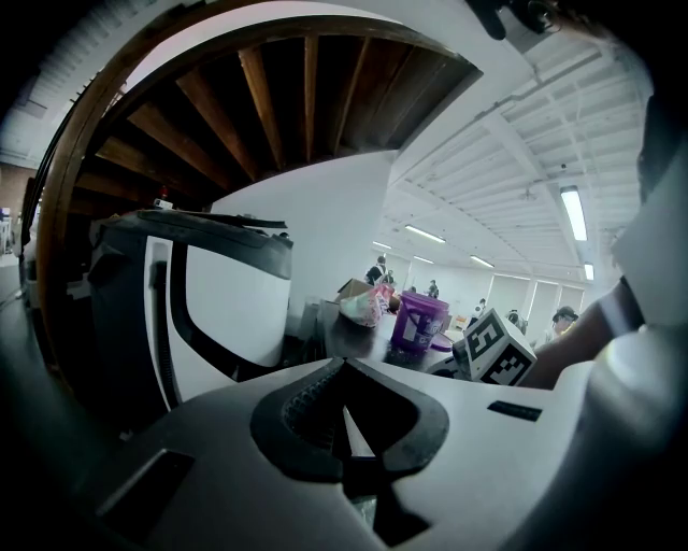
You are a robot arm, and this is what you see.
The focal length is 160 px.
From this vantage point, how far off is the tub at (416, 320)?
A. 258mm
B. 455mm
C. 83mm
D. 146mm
B. 455mm
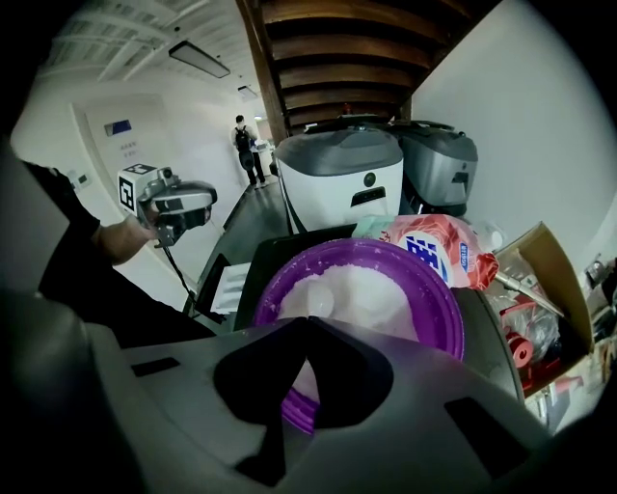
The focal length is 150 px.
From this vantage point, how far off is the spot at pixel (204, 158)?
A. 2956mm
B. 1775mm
B. 1775mm
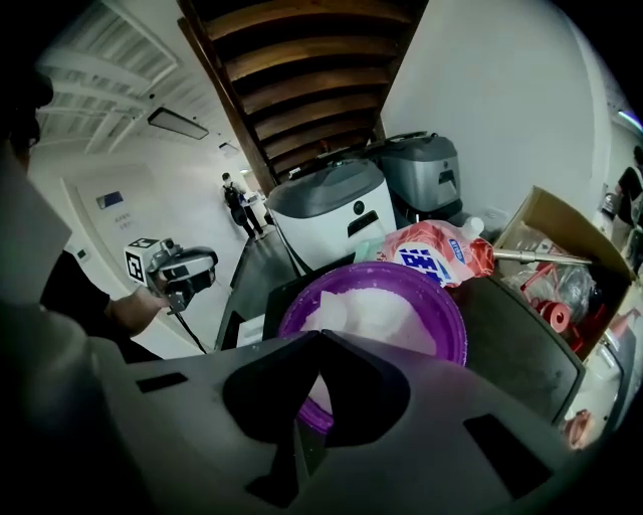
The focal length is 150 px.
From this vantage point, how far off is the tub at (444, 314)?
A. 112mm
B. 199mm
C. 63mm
A. 112mm
